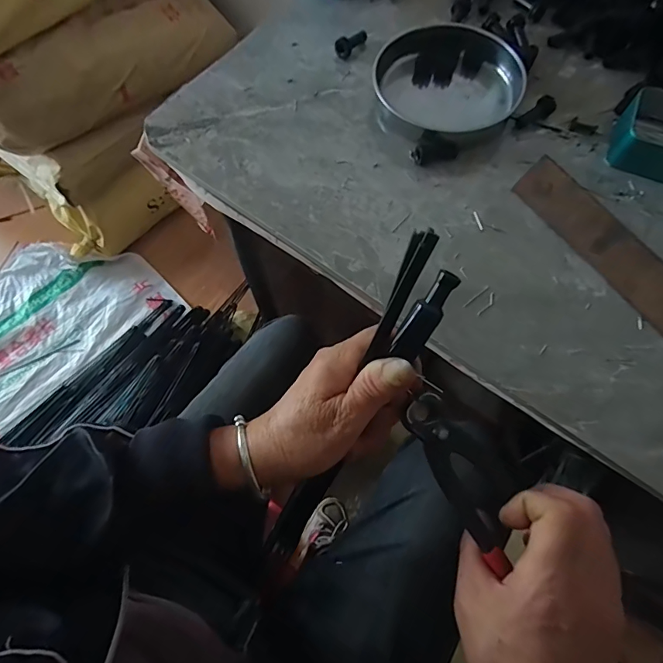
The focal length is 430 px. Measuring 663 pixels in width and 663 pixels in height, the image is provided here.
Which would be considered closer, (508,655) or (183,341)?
(508,655)

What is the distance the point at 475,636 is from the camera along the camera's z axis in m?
0.239

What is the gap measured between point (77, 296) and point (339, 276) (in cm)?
113.8

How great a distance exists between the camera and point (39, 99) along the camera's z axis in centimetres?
90.2

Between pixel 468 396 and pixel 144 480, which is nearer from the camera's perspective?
pixel 144 480

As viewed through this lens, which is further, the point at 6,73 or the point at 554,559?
the point at 6,73

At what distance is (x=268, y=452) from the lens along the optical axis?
0.257m

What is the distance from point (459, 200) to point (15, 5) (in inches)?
36.65

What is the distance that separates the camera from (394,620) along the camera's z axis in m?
0.392

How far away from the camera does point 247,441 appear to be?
0.265 meters

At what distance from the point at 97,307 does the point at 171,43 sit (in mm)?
708

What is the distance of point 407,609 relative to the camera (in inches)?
15.50

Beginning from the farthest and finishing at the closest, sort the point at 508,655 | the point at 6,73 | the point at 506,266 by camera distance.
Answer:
the point at 6,73 → the point at 506,266 → the point at 508,655

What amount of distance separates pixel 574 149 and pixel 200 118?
0.368 metres

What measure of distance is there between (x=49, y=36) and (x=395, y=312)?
1037mm

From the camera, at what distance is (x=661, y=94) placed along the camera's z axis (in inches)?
15.50

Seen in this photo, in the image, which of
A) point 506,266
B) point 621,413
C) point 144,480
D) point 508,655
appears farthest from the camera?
point 506,266

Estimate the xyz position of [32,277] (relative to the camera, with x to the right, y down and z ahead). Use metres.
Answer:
(-0.866, -0.156, 1.249)

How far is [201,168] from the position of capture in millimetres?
406

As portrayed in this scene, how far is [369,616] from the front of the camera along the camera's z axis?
0.397 m

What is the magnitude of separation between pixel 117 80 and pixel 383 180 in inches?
35.70

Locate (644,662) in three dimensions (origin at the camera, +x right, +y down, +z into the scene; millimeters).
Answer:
(724, 765, 997)

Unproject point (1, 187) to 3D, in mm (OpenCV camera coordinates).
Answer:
(-1092, -475, 1426)
